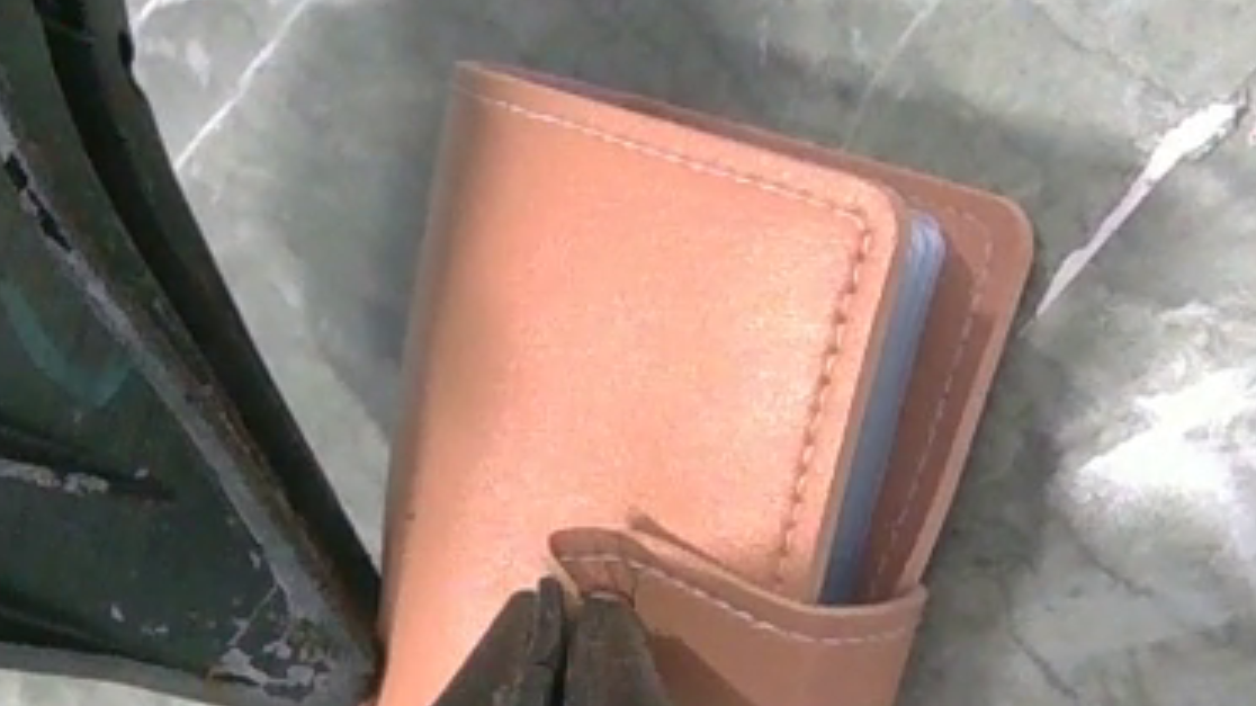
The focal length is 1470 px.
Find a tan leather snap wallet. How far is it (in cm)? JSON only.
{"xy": [666, 251], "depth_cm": 14.8}
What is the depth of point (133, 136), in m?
0.174
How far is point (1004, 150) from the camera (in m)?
0.153
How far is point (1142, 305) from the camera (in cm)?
14.4
